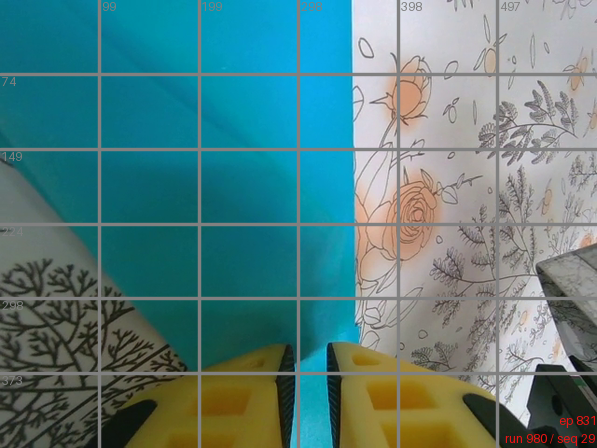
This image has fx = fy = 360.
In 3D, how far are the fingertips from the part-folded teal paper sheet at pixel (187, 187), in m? roughly 0.054 m
